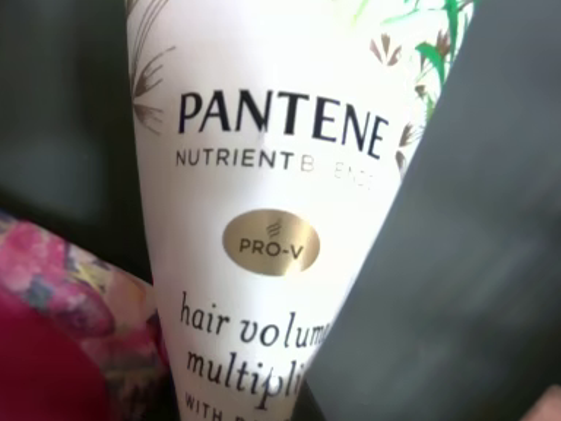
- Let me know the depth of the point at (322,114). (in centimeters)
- Roughly 7.3 centimeters from the viewpoint.
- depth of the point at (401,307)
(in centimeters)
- That's 12.8 centimeters.
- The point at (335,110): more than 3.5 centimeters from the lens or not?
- Yes
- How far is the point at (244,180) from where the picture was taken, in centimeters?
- 7.2 centimeters.
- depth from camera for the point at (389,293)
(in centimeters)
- The camera is 12.7 centimeters from the point at (389,293).
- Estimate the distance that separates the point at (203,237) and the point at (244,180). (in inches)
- That's roughly 0.4 inches.
